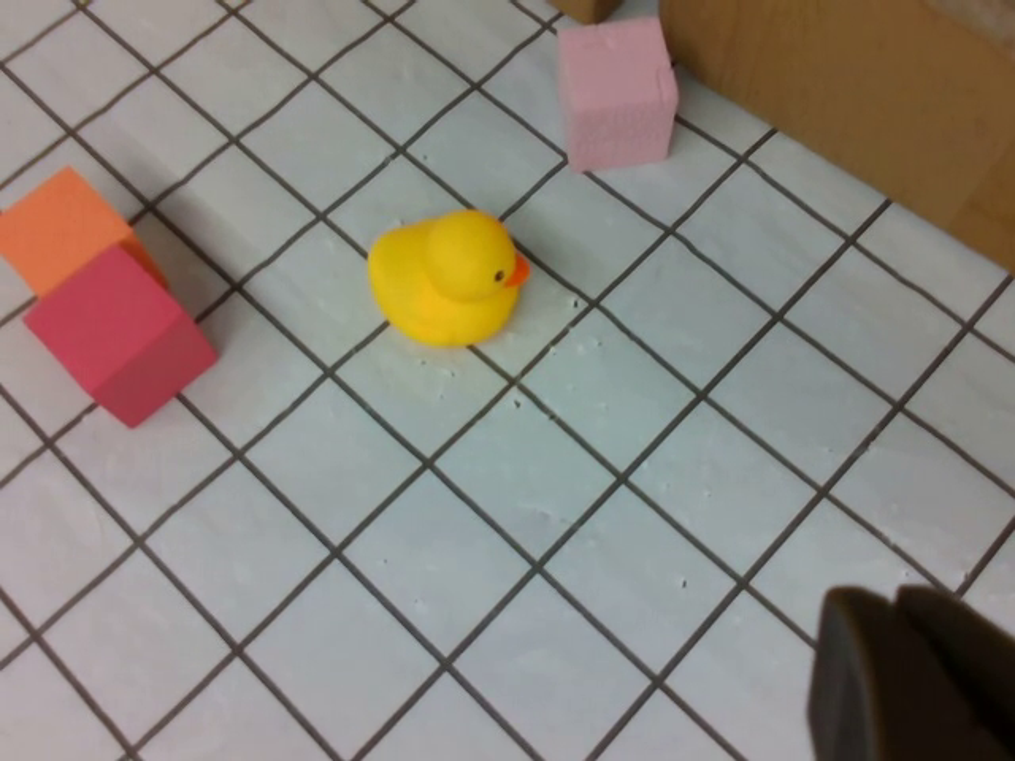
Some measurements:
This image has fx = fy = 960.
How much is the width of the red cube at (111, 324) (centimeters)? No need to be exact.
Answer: Roughly 5 cm
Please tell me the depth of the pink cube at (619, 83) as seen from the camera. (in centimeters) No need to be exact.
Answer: Roughly 32 cm
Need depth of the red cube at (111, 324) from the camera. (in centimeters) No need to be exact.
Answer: Roughly 29 cm
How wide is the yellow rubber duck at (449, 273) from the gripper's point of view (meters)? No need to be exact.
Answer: Roughly 0.05 m
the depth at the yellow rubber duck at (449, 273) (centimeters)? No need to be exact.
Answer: Roughly 29 cm
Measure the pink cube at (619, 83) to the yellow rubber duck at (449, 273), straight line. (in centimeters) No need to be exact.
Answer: Roughly 9 cm
